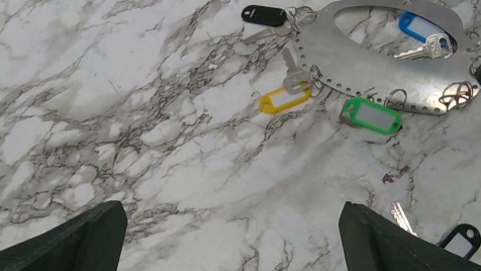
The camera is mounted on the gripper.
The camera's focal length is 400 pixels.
Q: Distance from the jaw tips to the key located at (439, 47) along the approach axis (centimeters)?
A: 23.1 centimetres
Q: Sideways move to line up with the key located at (439, 47), please. Measure in centimeters.
A: right by 18.0 centimetres
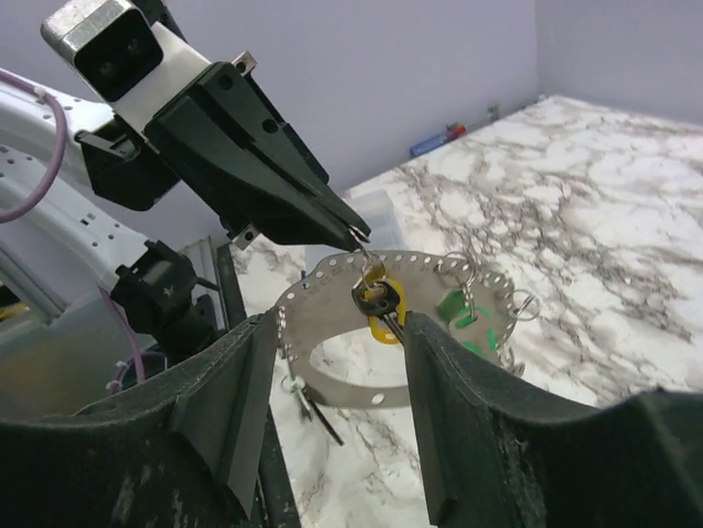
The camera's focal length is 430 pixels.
Q: Distance from the jaw tips to the perforated plate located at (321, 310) along the approach axis (centimeters)?
A: 5.2 centimetres
Q: Sideways move to line up with the perforated plate, please. Measure in centimeters.
A: left by 1.2 centimetres
